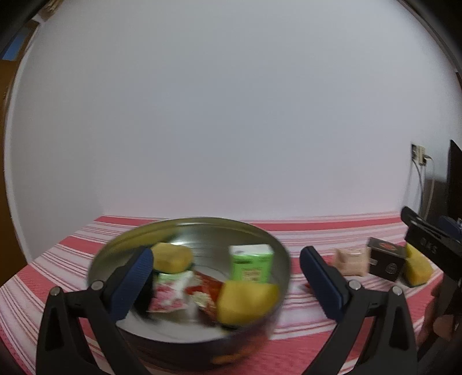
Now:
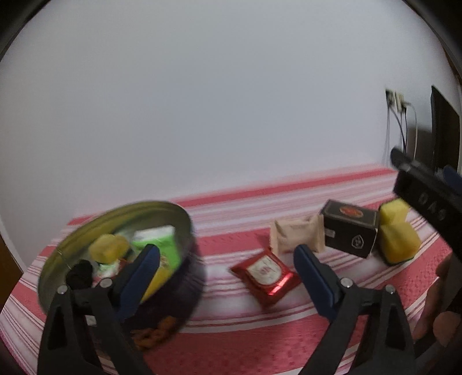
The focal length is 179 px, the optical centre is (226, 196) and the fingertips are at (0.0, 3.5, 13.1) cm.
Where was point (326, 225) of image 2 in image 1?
[372, 255]
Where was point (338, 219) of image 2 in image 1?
[381, 251]
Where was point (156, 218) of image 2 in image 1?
[226, 236]
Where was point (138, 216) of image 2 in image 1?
[201, 231]
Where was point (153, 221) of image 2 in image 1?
[220, 238]
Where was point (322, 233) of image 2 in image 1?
[368, 261]
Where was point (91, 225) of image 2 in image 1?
[144, 229]
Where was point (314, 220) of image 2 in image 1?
[364, 251]
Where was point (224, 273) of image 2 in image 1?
[296, 290]
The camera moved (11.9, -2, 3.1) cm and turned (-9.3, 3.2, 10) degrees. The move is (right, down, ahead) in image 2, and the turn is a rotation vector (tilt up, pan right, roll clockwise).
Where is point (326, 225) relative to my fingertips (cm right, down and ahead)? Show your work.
Same point in image 1: (372, 255)
Lens distortion: too large to triangulate
Estimated depth ≈ 20.6 cm
Right of the camera ≈ 13.2 cm
Down from the camera ≈ 3.8 cm
Offset = (right, down, depth) - fingertips = (13.2, 3.8, 20.6) - (0.0, 3.5, 13.1) = (13.2, 0.3, 7.5) cm
Between the fingers? no
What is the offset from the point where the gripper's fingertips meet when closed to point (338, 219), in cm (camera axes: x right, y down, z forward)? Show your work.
Same point in image 1: (381, 251)
Lens distortion: too large to triangulate
Estimated depth ≈ 19.3 cm
Right of the camera ≈ 14.3 cm
Down from the camera ≈ 3.0 cm
Offset = (right, down, depth) - fingertips = (14.3, 3.0, 19.3) - (0.0, 3.5, 13.1) = (14.3, -0.5, 6.2) cm
Between the fingers? no
